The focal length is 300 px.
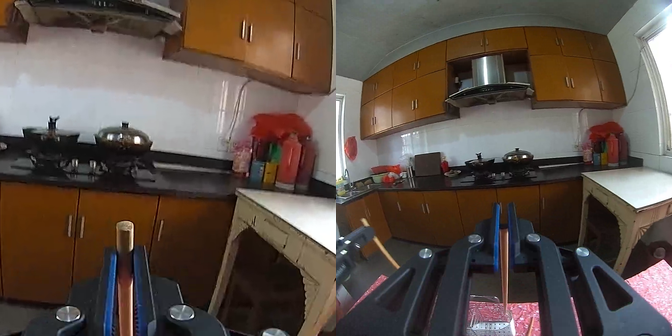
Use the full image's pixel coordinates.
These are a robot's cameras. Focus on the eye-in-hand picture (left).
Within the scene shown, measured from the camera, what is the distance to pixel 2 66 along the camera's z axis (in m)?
1.56

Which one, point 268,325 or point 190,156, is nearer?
point 268,325

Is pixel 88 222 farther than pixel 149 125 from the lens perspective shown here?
No

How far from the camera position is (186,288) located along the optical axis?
154.3cm

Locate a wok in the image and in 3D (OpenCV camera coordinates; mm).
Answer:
(48, 134), at (-562, -163, 1331)

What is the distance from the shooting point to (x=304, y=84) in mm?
1743

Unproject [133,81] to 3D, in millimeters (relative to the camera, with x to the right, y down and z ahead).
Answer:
(-207, -539, 1796)

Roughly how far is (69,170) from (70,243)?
35.0 cm

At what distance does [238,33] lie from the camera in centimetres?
153.8

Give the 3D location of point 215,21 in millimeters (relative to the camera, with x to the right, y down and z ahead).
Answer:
(283, -800, 1490)

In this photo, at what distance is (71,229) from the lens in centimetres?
130.4

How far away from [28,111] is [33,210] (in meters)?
0.72

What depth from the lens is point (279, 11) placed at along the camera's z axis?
1581mm

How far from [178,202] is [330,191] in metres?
1.05

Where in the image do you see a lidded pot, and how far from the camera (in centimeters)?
[124, 136], 148.2 centimeters

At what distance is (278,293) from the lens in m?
1.15

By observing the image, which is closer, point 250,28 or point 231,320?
point 231,320

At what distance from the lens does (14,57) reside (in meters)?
1.57

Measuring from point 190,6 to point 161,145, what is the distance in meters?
0.89
